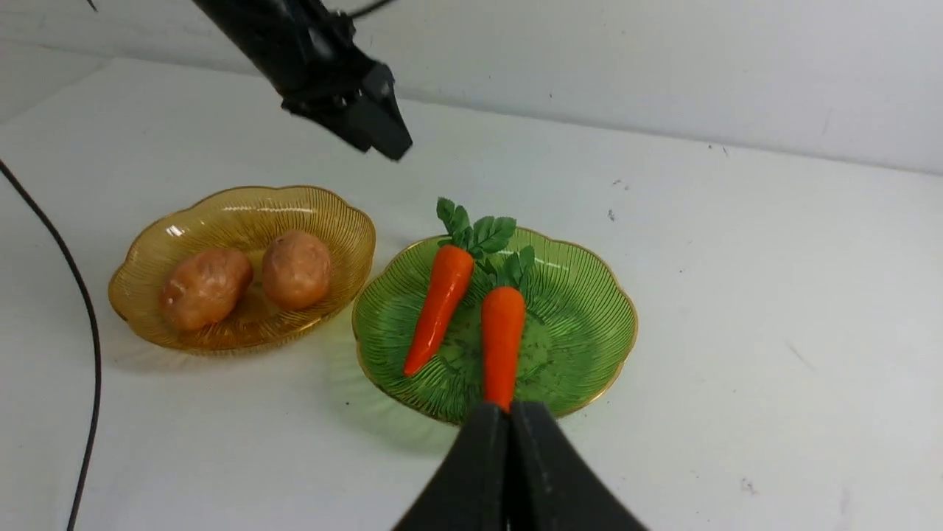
**Regardless of apparent size in the photo, which is smaller, the amber plate at pixel 237,220 or the tan potato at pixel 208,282?
1. the amber plate
2. the tan potato**
2.

**For a robot that picked up the tan potato, which way would it carry it to reach the green plate at pixel 580,327, left or right in the frame?
1. right
2. left**
1.

**Moving the amber plate at pixel 237,220 toward the green plate at pixel 580,327: is that a move to the left or to the right in this view?
1. right
2. left**
1.

**In this photo, would you say the amber plate at pixel 237,220 is down or up from the green plate at pixel 580,327?
1. up
2. down**
1.

